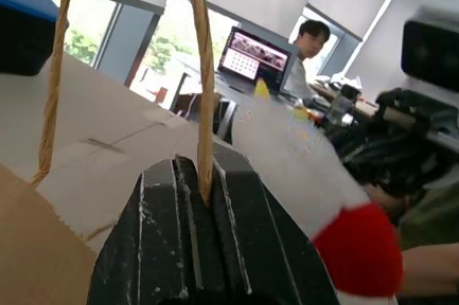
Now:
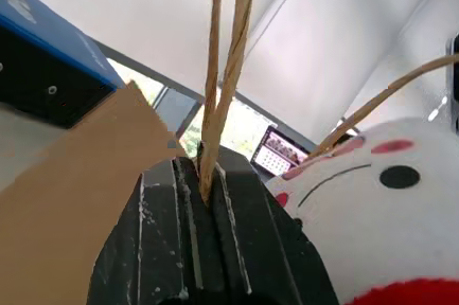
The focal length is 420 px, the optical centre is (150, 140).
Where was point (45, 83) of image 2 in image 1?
out of view
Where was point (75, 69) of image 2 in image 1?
out of view
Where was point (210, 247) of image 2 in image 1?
on the gripper
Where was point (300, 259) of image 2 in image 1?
on the gripper
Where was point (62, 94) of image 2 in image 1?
out of view
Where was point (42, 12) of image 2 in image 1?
out of view
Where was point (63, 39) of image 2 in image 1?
out of view
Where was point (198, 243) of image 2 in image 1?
on the gripper
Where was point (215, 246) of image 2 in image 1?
on the gripper
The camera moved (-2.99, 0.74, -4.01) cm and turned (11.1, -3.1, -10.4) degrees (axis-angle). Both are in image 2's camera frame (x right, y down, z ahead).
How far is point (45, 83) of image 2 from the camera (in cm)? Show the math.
In image 1: out of view, so can't triangulate
Estimated depth ≈ 54.8 cm
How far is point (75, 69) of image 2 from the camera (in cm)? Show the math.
In image 1: out of view, so can't triangulate
Estimated depth ≈ 55.7 cm
